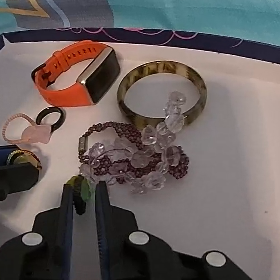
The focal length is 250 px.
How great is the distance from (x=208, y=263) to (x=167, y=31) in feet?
0.50

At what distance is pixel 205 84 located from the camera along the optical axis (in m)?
0.17

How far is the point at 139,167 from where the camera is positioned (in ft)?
0.45

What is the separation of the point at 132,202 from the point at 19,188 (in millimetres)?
65

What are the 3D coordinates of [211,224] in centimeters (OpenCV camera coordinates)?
(3.8, 4.2, 11.9)

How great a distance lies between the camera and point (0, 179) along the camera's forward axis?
117mm

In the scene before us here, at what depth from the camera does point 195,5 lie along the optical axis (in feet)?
0.70

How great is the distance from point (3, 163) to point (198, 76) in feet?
0.46

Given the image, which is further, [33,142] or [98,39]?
[98,39]

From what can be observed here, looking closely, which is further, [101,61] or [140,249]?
[101,61]

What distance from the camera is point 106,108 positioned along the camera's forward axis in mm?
172

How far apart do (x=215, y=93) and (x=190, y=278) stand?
126 mm

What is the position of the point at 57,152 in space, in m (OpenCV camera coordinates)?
(-0.053, 0.009, 0.156)

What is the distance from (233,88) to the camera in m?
0.17

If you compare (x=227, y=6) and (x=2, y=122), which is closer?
(x=2, y=122)

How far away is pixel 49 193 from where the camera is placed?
14.0 cm

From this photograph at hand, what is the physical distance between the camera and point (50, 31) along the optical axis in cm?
20.7
